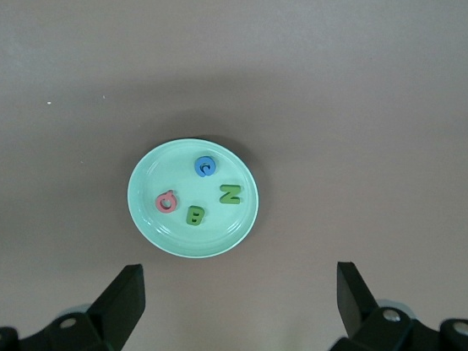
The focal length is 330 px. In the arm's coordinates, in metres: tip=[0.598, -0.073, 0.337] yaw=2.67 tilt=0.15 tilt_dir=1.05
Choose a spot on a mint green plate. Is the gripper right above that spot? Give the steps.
Mint green plate: pixel (165, 169)
Spot straight below the gripper: (254, 128)
Gap right in the image ≈ -0.138 m
Gap up in the image ≈ -0.060 m
Image right, in the arm's axes = (cos(yaw), sin(yaw)) = (cos(2.67), sin(2.67)) = (-0.891, 0.454)
Image up, in the arm's axes = (-sin(yaw), cos(yaw)) = (-0.454, -0.891)
Move = gap right × image right + gap up × image up = -0.138 × (-0.891, 0.454) + (-0.060) × (-0.454, -0.891) = (0.150, -0.009) m
Goal = tip + move = (0.598, -0.073) + (0.150, -0.009) = (0.748, -0.082) m
Length of the move = √(0.150² + (-0.009)²) = 0.150 m
Lined up (within 0.02 m)? 0.150 ≥ 0.02, so no
